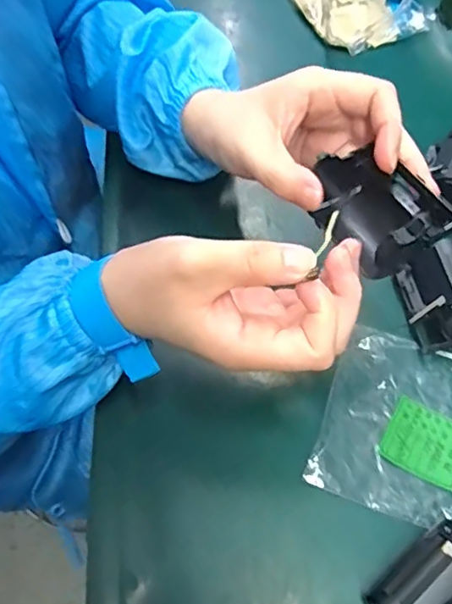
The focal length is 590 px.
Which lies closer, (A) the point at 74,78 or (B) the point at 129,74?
(B) the point at 129,74

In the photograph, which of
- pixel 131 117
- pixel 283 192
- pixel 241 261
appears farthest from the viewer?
pixel 131 117

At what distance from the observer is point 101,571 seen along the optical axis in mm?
316

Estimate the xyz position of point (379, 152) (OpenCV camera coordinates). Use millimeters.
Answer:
(82, -79, 312)

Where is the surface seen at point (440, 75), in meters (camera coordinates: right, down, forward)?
(0.197, -0.207, 0.540)

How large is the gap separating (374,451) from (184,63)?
0.274 m

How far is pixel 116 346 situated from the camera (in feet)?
1.033

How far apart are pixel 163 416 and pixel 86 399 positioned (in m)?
0.050

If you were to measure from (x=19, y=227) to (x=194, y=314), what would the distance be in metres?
0.174

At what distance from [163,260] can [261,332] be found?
0.057 m

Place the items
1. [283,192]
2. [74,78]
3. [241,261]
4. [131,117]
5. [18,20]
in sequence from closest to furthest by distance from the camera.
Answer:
[241,261]
[283,192]
[18,20]
[131,117]
[74,78]

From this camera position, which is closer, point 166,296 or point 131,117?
point 166,296

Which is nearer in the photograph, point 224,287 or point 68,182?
point 224,287

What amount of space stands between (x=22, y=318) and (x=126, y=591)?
156 mm

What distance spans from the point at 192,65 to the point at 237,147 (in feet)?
0.285

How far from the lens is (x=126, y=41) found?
15.97 inches

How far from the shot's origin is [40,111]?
40.4 centimetres

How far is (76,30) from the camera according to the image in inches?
17.65

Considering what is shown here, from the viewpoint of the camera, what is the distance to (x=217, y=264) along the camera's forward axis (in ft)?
0.878

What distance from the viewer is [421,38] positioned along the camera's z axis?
1.814 feet

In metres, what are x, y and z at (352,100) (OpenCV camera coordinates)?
(0.069, -0.109, 0.322)

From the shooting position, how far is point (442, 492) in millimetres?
338

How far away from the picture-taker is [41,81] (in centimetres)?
40.1
